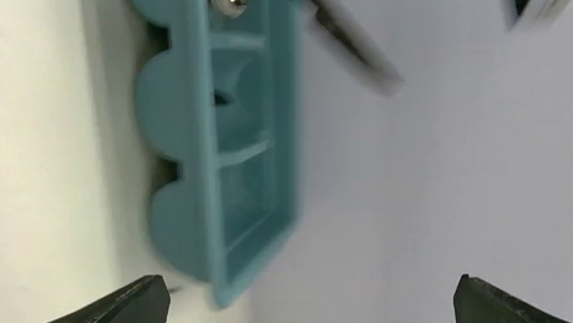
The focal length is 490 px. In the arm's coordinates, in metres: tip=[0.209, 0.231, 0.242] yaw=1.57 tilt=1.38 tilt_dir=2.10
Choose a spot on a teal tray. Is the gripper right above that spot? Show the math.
Teal tray: pixel (191, 82)
Going straight down, the gripper lands: left of the image
Offset right in the image: about 0.255 m
Offset up in the image: about 0.043 m
Image right, in the arm's axes = (cos(yaw), sin(yaw)) = (cos(1.57), sin(1.57)) = (0.001, 1.000)
Image up, in the arm's axes = (-sin(yaw), cos(yaw)) = (-1.000, 0.001)
Move = offset right * image right + offset up * image up = 0.255 * (0.001, 1.000) + 0.043 * (-1.000, 0.001) = (-0.043, 0.255) m
New position = tip + move = (0.209, 0.231) + (-0.043, 0.255) = (0.166, 0.486) m
Length of the move = sqrt((-0.043)^2 + 0.255^2) = 0.259 m
Lined up (within 0.02 m)? 0.259 >= 0.02, so no
